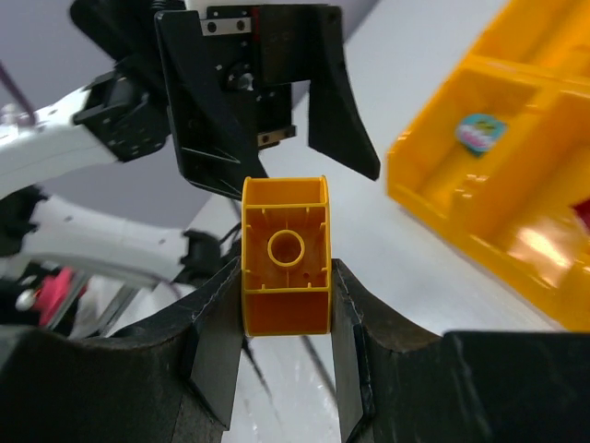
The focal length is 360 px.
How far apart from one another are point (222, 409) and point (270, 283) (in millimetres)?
46

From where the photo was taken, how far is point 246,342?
594 millimetres

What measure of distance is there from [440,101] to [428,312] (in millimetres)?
249

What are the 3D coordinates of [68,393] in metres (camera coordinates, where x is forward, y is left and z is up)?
(0.040, 0.026, -0.020)

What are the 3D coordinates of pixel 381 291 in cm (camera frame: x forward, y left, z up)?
(46.8, -10.2, -9.2)

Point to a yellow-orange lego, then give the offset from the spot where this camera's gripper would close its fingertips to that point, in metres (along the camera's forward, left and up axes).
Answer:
(286, 254), offset (-0.010, 0.001, 0.005)

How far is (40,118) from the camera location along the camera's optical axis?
333mm

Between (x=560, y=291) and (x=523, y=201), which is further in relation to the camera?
(x=523, y=201)

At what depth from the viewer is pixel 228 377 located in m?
0.106

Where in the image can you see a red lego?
(583, 216)

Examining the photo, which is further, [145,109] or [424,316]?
[424,316]

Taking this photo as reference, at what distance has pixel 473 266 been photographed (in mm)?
401

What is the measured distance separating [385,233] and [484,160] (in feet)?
0.571

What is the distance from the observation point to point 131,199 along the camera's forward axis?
0.801 m

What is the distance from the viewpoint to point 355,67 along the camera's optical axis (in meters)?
0.691

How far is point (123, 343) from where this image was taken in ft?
0.199

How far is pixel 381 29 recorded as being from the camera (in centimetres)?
68.1

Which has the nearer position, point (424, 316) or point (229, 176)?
point (229, 176)

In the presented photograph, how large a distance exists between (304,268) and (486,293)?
0.319m

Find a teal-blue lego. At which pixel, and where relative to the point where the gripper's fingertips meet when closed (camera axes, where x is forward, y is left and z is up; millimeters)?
[480, 133], offset (269, -212, 119)

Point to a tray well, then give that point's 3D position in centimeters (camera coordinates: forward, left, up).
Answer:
(497, 185), at (35.9, -19.5, 3.4)
